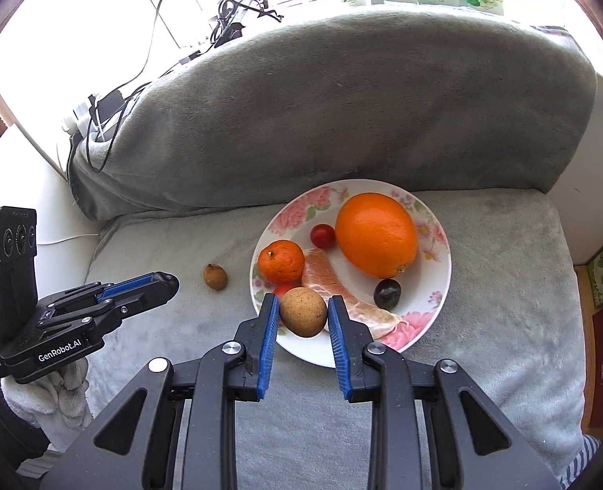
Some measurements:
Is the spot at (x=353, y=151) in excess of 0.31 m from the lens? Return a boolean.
false

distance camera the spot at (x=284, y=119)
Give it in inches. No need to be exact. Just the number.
8

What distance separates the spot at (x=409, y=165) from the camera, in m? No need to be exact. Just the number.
0.22

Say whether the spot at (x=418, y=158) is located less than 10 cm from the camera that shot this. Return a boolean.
false

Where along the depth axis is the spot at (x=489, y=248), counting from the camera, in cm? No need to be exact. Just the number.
19

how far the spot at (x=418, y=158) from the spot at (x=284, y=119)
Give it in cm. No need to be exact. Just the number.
13

